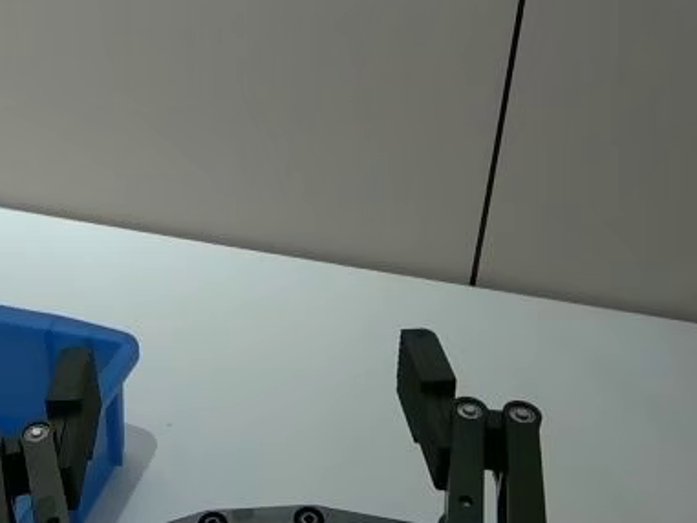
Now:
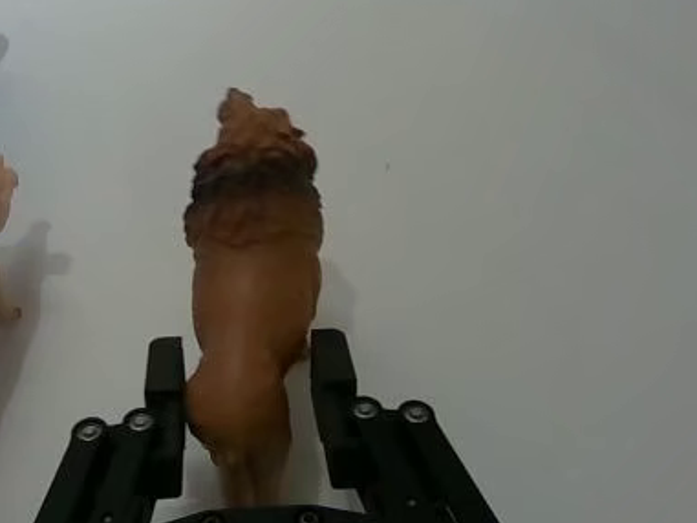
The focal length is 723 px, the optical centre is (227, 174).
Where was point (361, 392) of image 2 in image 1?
out of view
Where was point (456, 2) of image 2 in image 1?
hidden
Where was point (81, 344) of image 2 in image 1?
out of view
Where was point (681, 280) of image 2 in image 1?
out of view
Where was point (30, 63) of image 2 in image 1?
[177, 465]
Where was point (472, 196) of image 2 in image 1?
out of view
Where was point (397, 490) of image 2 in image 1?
on the gripper
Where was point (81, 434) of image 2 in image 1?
out of view
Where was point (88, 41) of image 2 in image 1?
[223, 451]
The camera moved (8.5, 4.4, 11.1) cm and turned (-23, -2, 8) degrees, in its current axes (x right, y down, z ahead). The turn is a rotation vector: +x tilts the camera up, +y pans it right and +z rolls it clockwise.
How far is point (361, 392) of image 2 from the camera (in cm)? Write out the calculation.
Match in image 1: out of view, so can't triangulate
Estimated depth: about 19.8 cm
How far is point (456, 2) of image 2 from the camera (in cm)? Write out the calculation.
Match in image 1: hidden, so can't triangulate
Estimated depth: about 31.3 cm
